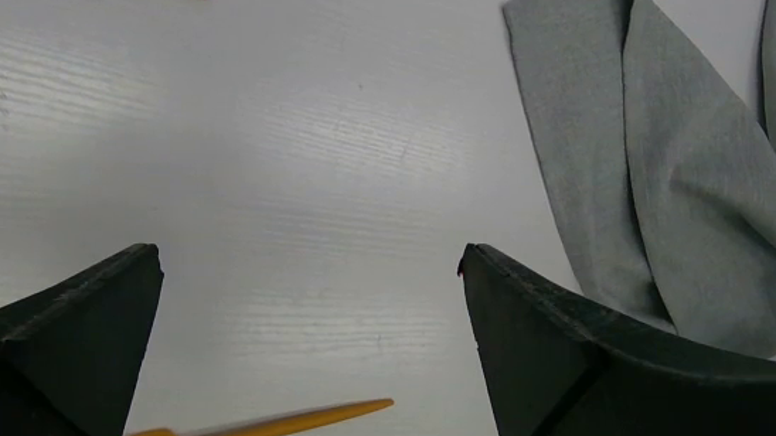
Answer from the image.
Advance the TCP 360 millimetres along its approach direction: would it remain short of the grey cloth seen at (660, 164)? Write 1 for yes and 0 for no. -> 0
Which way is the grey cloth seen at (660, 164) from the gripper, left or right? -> right
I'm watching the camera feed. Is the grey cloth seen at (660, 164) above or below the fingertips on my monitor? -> above
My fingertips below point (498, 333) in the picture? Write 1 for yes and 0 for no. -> 0
